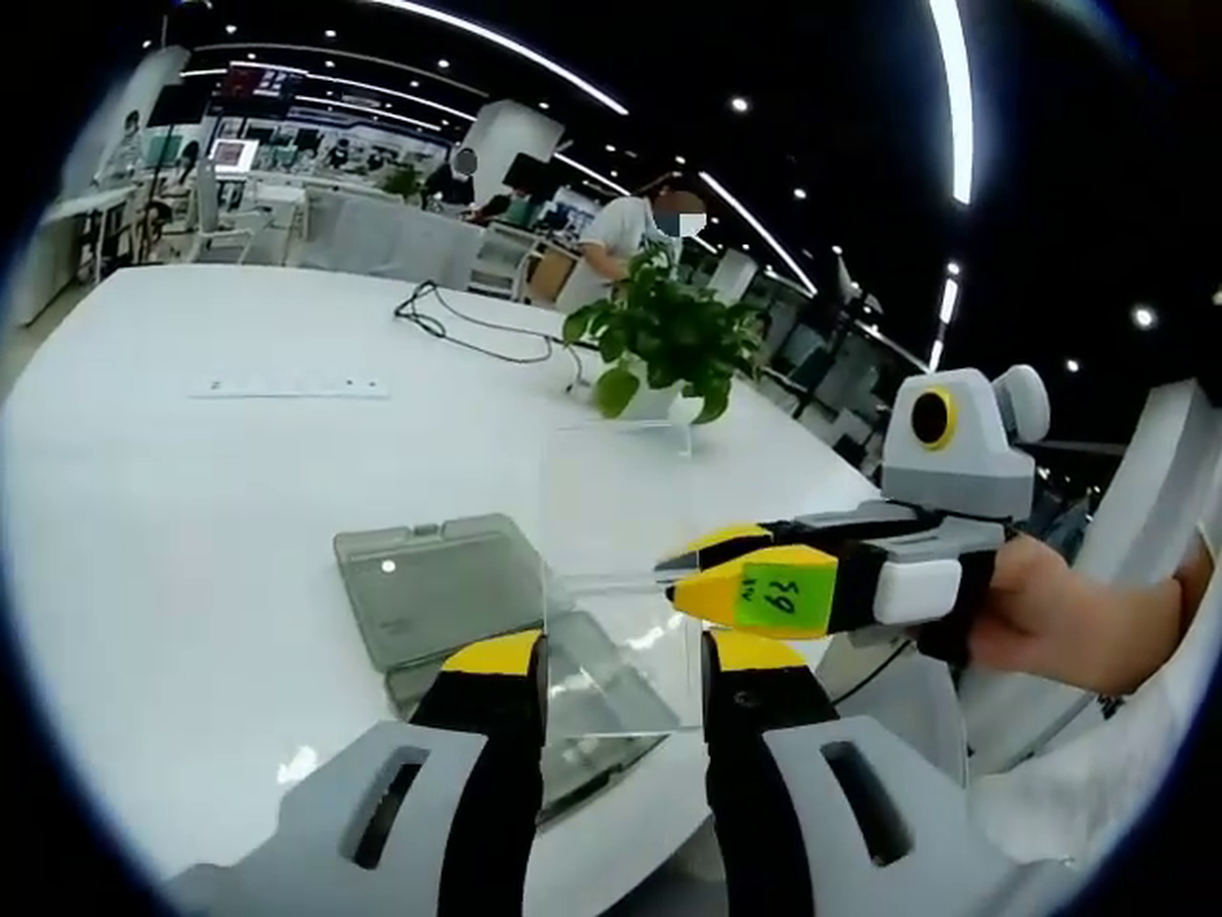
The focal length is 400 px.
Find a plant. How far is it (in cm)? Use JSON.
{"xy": [690, 339], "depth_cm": 60.8}
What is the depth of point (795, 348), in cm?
499.9
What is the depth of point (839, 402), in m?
4.857
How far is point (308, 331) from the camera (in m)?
0.482
